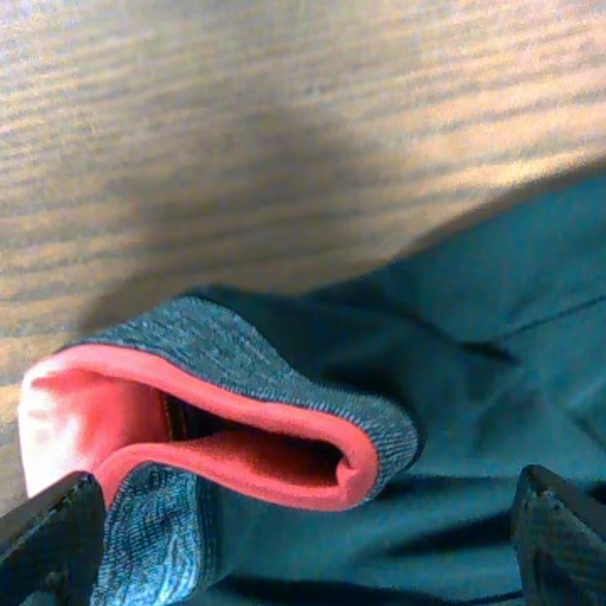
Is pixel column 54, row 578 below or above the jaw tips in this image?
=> below
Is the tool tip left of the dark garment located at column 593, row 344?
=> yes
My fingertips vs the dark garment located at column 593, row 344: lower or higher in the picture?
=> lower
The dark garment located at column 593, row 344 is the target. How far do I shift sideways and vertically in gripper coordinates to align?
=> right 10.3 centimeters and down 2.3 centimeters
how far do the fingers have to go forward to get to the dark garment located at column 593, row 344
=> 9.2 centimeters
